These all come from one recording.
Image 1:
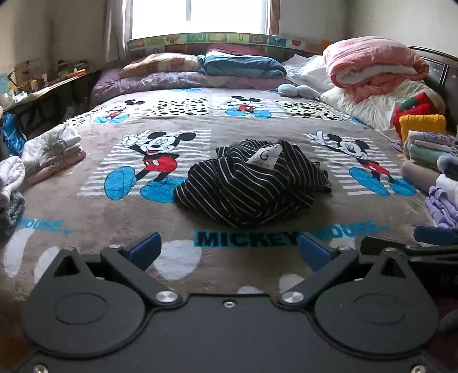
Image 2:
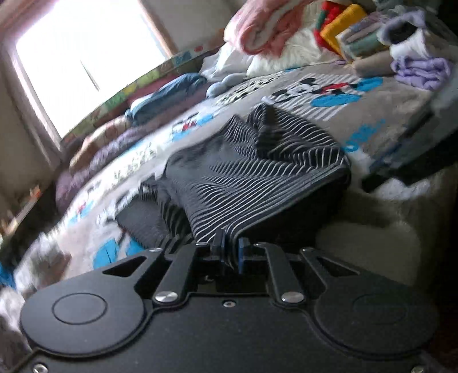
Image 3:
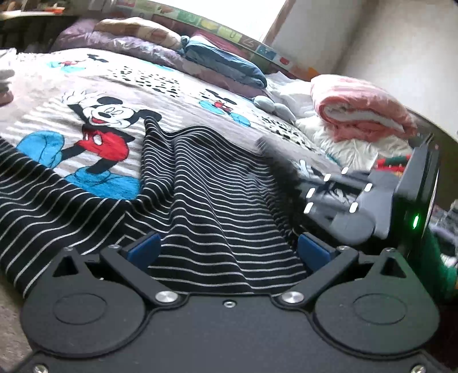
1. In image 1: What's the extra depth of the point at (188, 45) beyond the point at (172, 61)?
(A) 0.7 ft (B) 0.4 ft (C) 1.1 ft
A
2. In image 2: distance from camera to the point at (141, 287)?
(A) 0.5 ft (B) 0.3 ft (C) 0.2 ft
C
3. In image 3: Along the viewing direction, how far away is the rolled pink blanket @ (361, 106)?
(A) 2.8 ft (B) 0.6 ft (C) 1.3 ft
A
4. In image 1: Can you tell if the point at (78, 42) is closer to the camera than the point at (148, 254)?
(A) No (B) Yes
A
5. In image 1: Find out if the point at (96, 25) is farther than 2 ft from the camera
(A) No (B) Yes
B
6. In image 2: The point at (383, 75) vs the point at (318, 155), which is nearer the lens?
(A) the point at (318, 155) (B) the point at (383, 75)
A
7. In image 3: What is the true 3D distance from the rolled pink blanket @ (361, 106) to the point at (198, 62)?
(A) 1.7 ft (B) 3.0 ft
B
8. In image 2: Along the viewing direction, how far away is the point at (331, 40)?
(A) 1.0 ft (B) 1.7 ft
B
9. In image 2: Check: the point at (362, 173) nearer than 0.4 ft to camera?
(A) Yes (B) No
B
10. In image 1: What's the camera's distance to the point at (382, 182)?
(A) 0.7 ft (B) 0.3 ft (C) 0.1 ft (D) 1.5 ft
D
